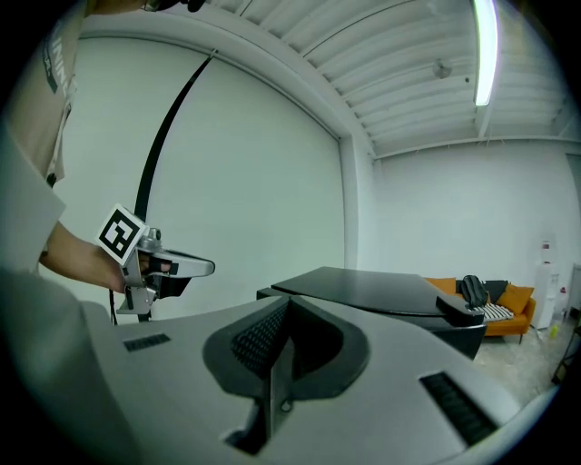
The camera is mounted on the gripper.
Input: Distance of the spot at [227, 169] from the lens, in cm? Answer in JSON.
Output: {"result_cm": 75.4}
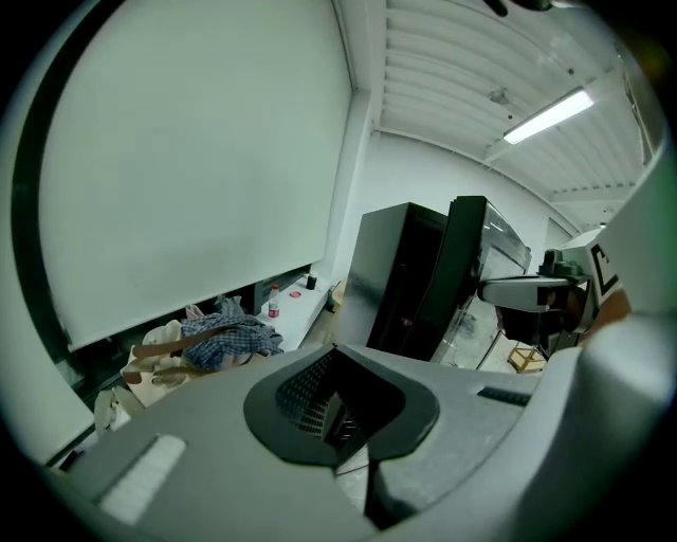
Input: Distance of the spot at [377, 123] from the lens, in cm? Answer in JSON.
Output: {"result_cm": 190.5}
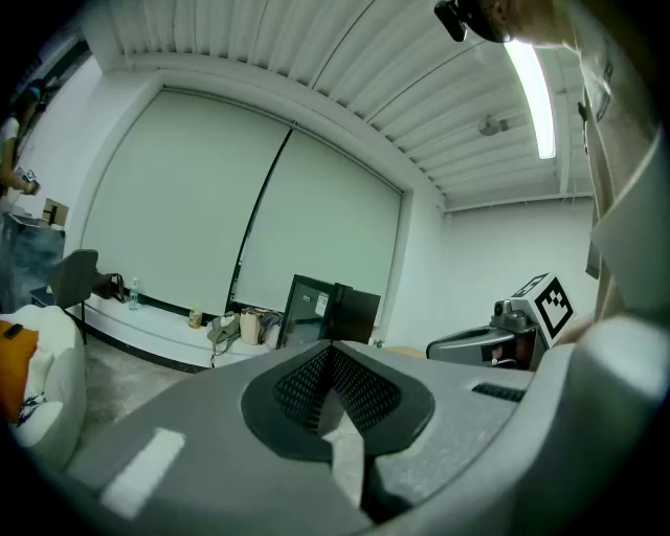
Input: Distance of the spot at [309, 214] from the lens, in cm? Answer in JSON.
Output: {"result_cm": 155.3}
